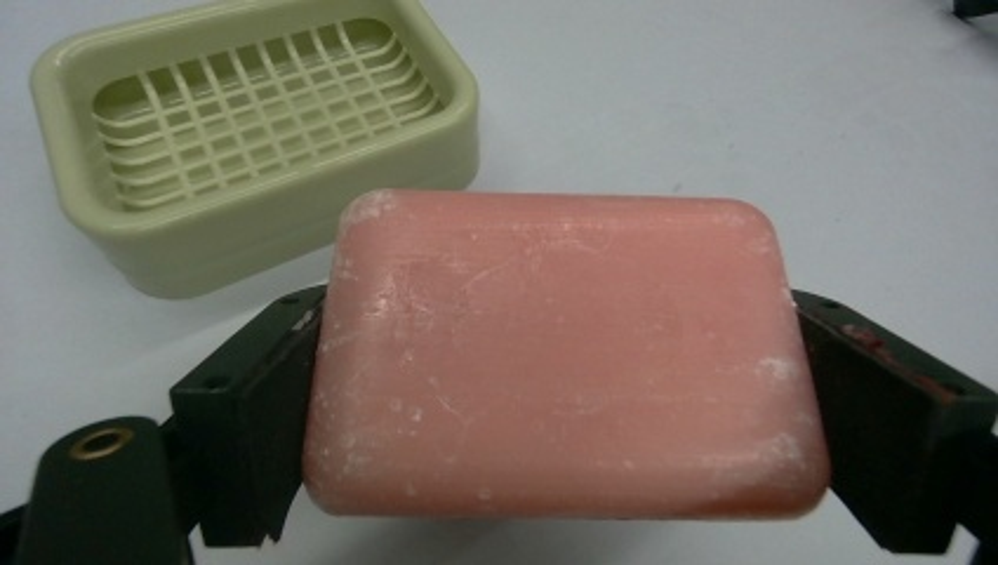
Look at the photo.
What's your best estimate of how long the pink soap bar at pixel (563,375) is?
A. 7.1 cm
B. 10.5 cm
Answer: A.
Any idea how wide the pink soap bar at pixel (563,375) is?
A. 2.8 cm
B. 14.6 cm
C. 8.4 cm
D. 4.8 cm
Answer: D.
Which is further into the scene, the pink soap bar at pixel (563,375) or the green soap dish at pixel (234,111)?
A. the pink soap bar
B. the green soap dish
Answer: B.
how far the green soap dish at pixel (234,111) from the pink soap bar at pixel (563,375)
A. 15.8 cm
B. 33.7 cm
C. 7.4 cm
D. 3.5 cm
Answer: A.
